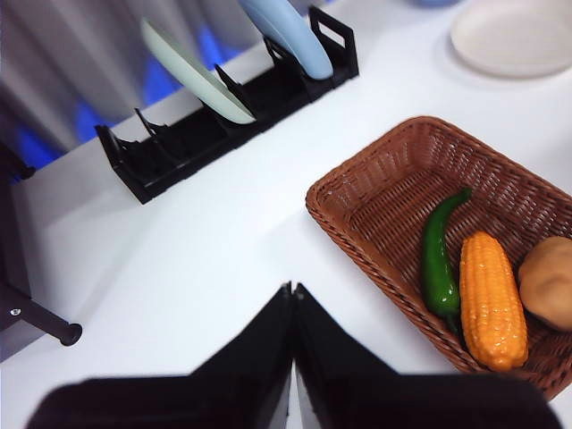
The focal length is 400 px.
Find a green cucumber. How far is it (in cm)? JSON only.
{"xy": [438, 258], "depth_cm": 40.6}
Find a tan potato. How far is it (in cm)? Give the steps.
Position in the image: (547, 282)
Endpoints: (544, 239), (544, 322)
Span in pixels = 322 - 239 = 83 px
Actual span ≈ 7.4 cm
Distance from the camera = focal length * actual span / span in pixels = 400 * 7.4 / 83 = 35.7 cm
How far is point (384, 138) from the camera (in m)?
0.485
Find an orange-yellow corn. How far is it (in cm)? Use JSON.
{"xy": [489, 298], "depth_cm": 35.1}
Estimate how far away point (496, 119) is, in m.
0.552
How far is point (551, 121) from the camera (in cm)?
52.8
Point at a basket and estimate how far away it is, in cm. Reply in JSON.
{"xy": [447, 188], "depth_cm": 48.9}
